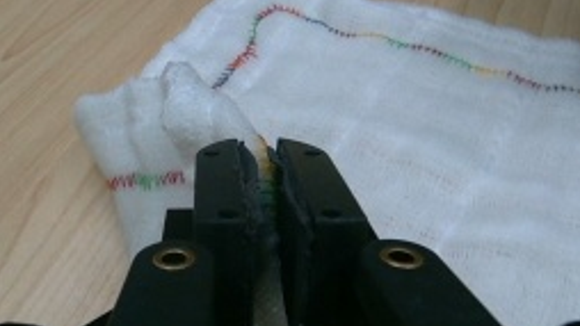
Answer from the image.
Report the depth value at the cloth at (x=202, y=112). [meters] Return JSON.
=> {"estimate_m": 0.133}
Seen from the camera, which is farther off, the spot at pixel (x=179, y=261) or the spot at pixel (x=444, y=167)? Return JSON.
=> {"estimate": "spot at pixel (x=444, y=167)"}
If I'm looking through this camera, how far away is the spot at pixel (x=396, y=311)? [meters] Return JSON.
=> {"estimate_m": 0.065}
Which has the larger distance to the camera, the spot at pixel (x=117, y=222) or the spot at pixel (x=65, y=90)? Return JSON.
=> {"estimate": "spot at pixel (x=65, y=90)"}
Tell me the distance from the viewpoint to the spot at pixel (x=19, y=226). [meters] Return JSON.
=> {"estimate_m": 0.166}
